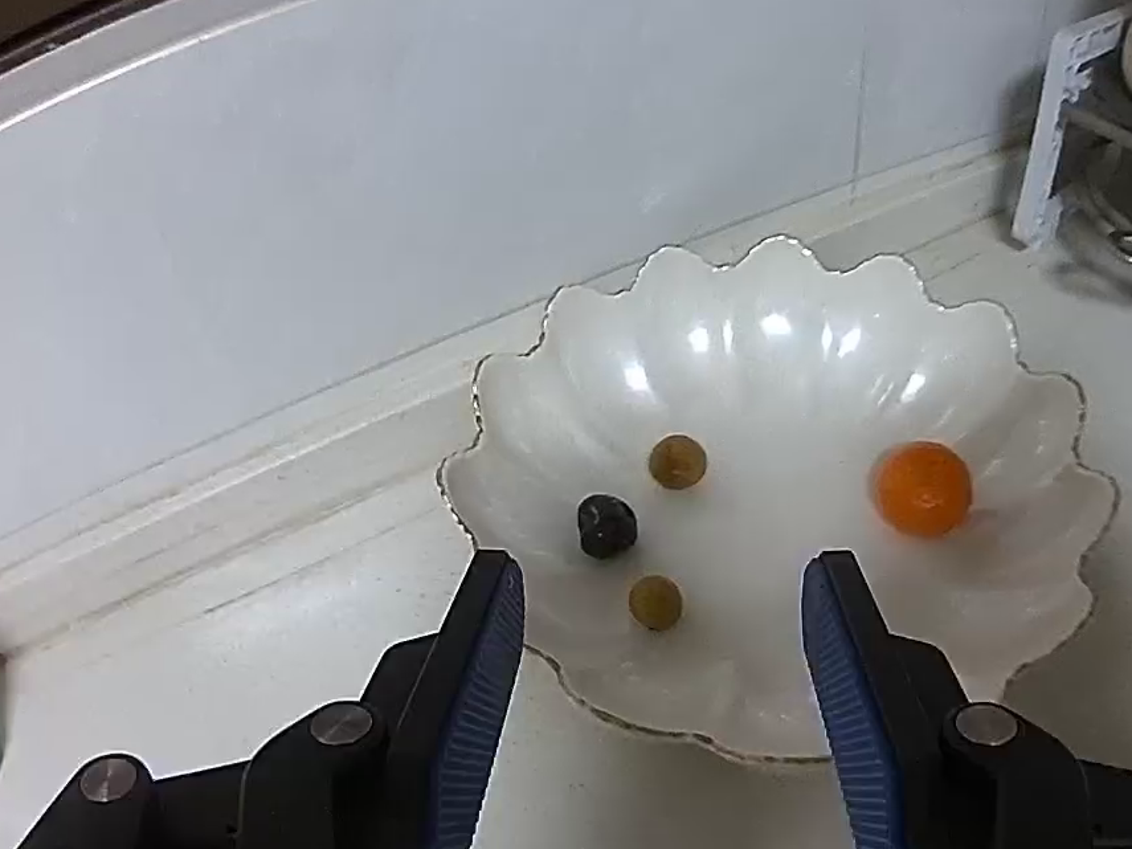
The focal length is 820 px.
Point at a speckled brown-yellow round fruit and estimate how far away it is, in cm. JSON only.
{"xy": [674, 460], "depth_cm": 38.6}
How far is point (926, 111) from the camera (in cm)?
50.2
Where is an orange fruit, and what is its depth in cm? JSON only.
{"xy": [924, 484], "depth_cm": 35.3}
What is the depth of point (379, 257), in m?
0.36
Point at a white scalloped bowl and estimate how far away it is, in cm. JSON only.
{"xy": [800, 370], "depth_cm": 43.6}
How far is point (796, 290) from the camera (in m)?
0.44
